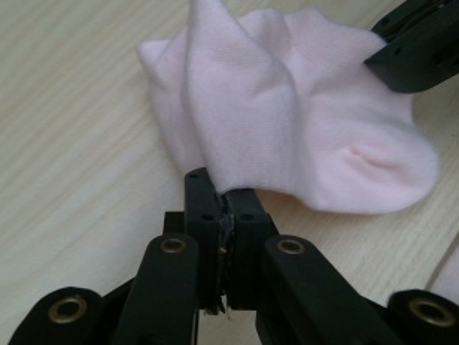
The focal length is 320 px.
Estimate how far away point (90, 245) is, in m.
0.134
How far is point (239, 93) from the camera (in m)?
0.093
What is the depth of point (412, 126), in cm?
10.6
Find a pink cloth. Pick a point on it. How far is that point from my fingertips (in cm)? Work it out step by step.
Where the fingertips would meet: pixel (213, 200), depth ≈ 11.4 cm
Pink cloth: pixel (277, 112), depth ≈ 9.1 cm
Forward = object depth - fingertip depth = 9.1 - 11.4 = -2.3 cm
Right of the fingertips ≈ 1.6 cm
Down from the fingertips ≈ -2.6 cm
Distance = √(forward² + right² + down²) = √((-2.3)² + 1.6² + (-2.6)²) = 3.8 cm
